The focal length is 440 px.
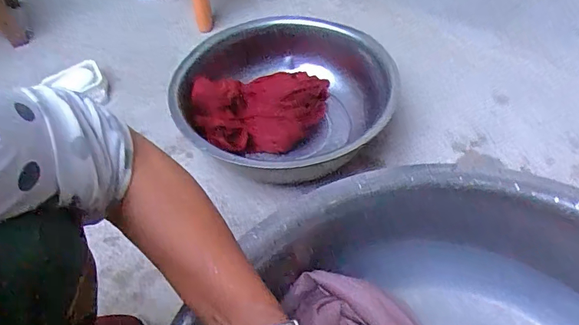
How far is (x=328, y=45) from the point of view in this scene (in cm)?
83.9

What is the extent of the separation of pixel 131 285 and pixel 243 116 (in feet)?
1.081

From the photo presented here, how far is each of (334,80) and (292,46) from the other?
0.380 feet

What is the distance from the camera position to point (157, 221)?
0.323 m

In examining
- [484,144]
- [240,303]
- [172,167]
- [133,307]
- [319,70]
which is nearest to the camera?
[240,303]

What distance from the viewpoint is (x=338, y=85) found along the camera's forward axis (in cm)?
82.2

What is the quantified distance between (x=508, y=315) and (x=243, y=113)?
50.4 cm

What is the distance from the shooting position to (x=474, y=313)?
518 mm

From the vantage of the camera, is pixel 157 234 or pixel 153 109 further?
pixel 153 109

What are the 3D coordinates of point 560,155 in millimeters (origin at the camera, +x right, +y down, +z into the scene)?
(459, -11, 741)

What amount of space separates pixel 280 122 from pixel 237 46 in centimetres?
20.9

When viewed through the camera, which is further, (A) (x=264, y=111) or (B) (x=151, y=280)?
(A) (x=264, y=111)

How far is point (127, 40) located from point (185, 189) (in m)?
0.911

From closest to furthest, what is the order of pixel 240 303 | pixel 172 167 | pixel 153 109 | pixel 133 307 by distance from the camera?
pixel 240 303 < pixel 172 167 < pixel 133 307 < pixel 153 109

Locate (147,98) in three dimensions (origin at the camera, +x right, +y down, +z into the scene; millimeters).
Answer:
(-308, -139, 950)

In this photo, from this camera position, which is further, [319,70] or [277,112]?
[319,70]

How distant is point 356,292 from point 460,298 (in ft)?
0.450

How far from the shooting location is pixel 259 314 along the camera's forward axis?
0.305m

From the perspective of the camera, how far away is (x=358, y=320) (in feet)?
1.541

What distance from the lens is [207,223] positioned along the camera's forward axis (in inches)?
13.34

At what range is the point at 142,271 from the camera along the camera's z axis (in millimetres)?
632

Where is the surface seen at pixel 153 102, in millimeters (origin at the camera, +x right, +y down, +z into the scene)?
(-294, -131, 948)

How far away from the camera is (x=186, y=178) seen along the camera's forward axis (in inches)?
14.21
